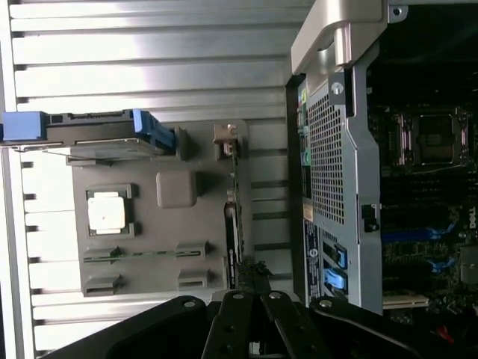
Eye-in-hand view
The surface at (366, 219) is 167 millimeters above the table.
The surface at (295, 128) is 18 millimeters above the table.
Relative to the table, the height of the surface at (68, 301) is 0 millimeters.
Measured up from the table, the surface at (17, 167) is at 0 millimeters.
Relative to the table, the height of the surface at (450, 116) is 21 millimeters.
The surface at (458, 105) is 20 millimeters above the table.
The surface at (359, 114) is 153 millimeters above the table.
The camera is 371 millimeters above the table.
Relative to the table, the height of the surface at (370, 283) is 167 millimeters.
